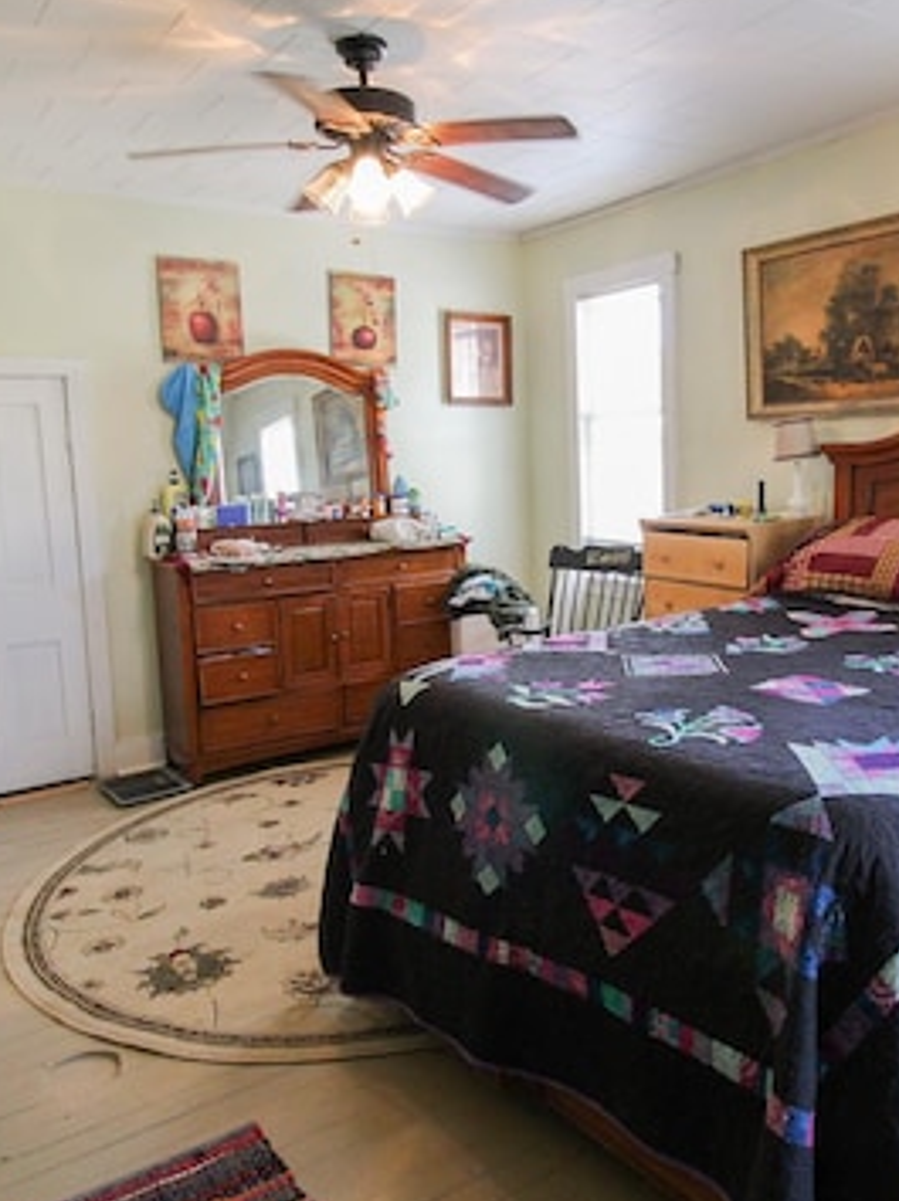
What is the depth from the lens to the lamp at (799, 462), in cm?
401.6
